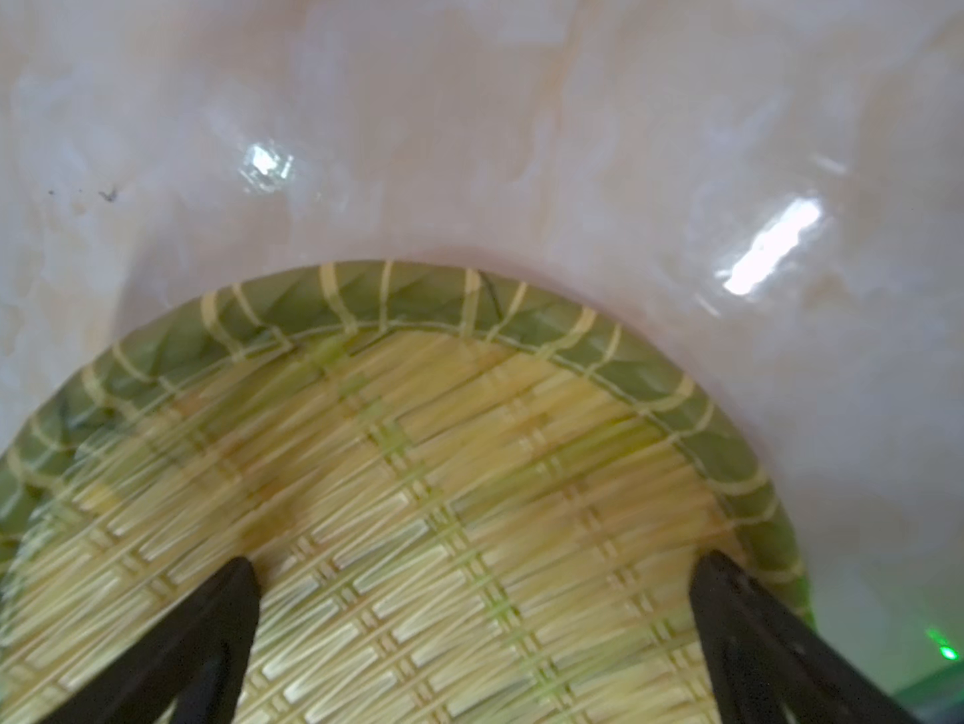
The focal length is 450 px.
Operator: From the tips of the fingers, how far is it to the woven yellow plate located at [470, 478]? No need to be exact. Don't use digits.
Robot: two centimetres
